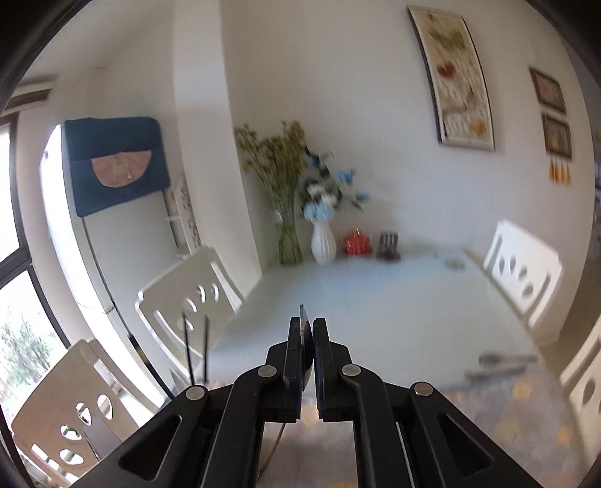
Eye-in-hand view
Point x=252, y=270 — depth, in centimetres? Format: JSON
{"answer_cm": 85.0}
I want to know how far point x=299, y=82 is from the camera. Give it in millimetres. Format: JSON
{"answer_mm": 666}
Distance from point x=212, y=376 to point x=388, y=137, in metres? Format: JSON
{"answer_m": 0.904}
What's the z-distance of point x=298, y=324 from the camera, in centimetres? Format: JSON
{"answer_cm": 11.5}
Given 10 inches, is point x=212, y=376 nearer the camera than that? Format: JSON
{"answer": false}
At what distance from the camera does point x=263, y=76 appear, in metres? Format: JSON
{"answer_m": 0.670}
